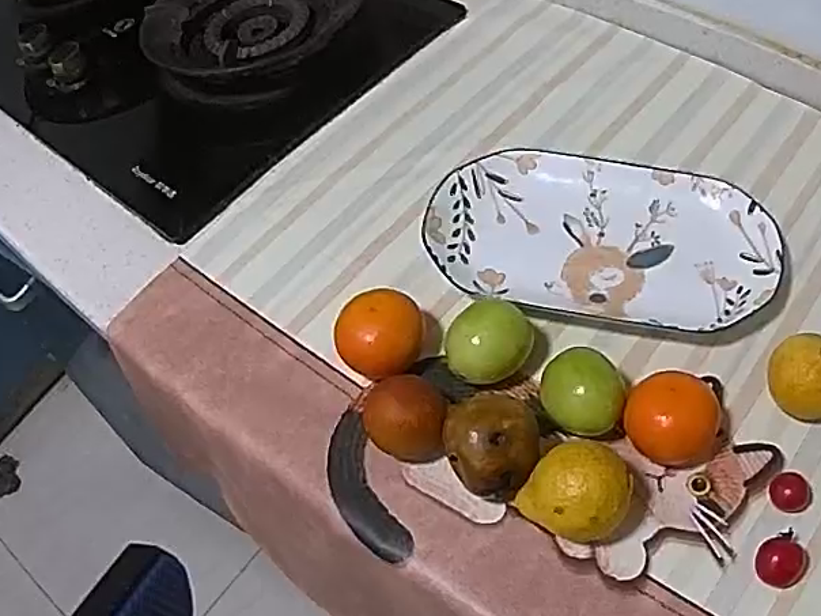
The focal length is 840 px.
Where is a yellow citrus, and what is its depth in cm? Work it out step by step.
Position in the image: (812, 378)
Edge pixels: (810, 335), (810, 422)
Span in pixels = 422 - 335 = 87 px
Real span ~ 5.9 cm
Distance = focal length * real span / span in pixels = 840 * 5.9 / 87 = 57.0 cm
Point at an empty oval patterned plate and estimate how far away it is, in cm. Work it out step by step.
Position in the image: (608, 242)
Edge pixels: (424, 211), (788, 273)
Span in pixels = sqrt((788 - 424)**2 + (273 - 211)**2) = 369 px
Real span ~ 28.6 cm
Distance = focal length * real span / span in pixels = 840 * 28.6 / 369 = 65.1 cm
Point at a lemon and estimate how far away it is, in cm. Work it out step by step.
Position in the image: (577, 491)
Edge pixels: (539, 463), (630, 524)
Span in pixels = sqrt((630 - 539)**2 + (524 - 463)**2) = 110 px
Real span ~ 6.7 cm
Distance = focal length * real span / span in pixels = 840 * 6.7 / 110 = 51.2 cm
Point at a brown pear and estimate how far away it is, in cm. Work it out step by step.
Position in the image: (492, 443)
Edge pixels: (492, 393), (492, 499)
Span in pixels = 499 - 393 = 106 px
Real span ~ 6.6 cm
Distance = focal length * real span / span in pixels = 840 * 6.6 / 106 = 52.3 cm
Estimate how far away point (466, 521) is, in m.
0.529
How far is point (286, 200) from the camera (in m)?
0.701
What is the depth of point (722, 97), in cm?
77.3
